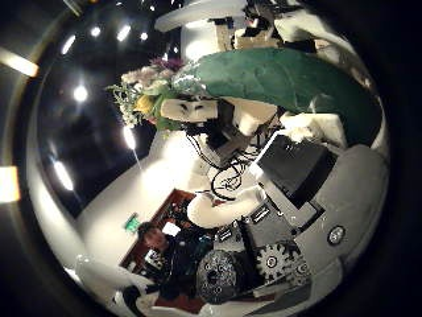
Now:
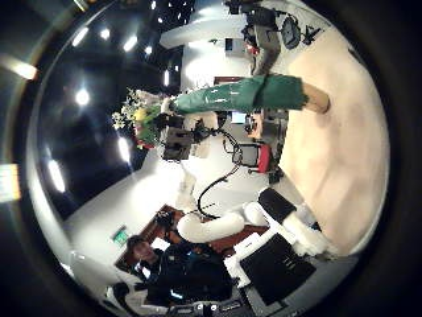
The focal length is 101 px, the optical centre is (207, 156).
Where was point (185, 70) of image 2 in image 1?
[184, 51]
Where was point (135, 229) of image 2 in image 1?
[145, 216]
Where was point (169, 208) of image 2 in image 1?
[179, 191]
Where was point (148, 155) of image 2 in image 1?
[154, 141]
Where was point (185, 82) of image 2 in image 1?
[185, 61]
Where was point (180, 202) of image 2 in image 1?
[188, 188]
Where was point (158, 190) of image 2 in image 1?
[167, 175]
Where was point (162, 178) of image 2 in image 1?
[171, 163]
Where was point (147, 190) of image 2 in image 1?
[156, 176]
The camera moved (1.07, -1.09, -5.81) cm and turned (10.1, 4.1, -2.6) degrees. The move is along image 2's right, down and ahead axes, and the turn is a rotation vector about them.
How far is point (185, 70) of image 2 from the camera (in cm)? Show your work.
In image 1: (184, 51)
Lens distortion: too large to triangulate
Depth ≈ 367.2 cm
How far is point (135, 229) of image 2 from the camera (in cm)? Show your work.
In image 1: (145, 216)
Lens distortion: too large to triangulate
Depth ≈ 115.8 cm
